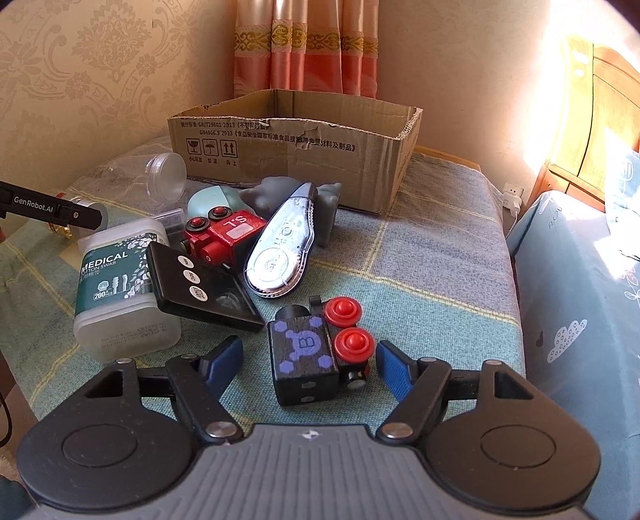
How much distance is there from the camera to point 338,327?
0.426 ft

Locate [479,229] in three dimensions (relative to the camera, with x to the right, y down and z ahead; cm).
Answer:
(17.6, -4.7, 27.2)

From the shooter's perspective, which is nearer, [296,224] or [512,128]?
[296,224]

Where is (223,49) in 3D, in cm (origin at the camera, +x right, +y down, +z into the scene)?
(-20.0, -52.4, 52.7)

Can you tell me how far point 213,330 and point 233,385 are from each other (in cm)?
4.1

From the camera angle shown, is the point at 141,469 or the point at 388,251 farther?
the point at 388,251

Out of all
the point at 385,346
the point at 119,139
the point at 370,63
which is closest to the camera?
the point at 385,346

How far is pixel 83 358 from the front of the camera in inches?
5.73

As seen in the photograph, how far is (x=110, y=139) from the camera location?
38.8 centimetres

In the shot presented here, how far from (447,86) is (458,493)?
1.182 m

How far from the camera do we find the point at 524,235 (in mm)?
834

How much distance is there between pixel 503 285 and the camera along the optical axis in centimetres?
20.9

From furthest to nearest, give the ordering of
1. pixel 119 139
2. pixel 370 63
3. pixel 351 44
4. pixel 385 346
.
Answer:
pixel 370 63, pixel 351 44, pixel 119 139, pixel 385 346

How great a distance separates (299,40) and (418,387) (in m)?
0.715

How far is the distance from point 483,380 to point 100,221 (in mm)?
282

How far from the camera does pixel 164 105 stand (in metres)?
0.468

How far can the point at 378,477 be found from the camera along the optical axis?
0.142 ft

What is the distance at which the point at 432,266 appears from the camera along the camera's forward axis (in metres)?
0.227

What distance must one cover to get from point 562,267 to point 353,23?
0.846 m

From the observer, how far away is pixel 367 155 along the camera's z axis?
0.761ft

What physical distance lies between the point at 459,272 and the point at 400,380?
0.508 ft

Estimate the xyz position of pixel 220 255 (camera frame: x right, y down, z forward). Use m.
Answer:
(-0.060, -0.013, 0.195)

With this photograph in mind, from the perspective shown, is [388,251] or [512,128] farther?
[512,128]
